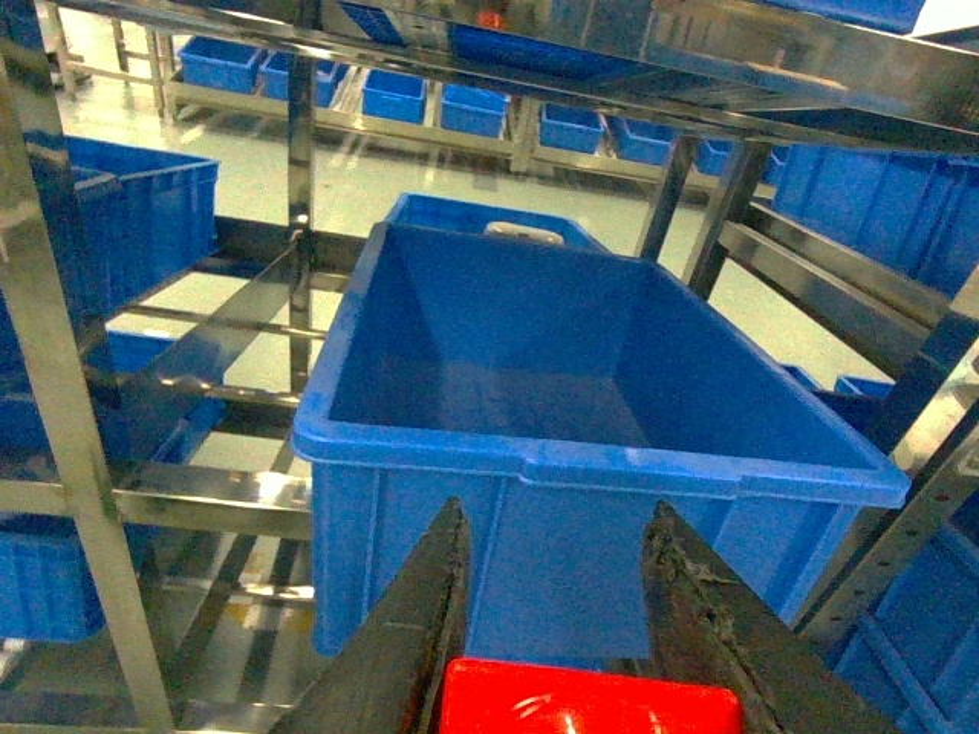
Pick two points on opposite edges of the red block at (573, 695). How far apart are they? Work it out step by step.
Real size ≈ 3.3 cm
Edge pixels: (444, 695), (733, 695)
Size in pixels = 733 - 444 = 289 px
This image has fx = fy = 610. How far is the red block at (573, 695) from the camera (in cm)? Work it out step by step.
Distance = focal length * real size / size in pixels = 610 * 3.3 / 289 = 7.0 cm
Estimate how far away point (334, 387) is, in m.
0.335
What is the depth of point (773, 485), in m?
0.332
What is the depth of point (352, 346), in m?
0.402
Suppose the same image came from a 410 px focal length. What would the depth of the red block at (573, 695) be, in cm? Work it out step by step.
Distance = focal length * real size / size in pixels = 410 * 3.3 / 289 = 4.7 cm
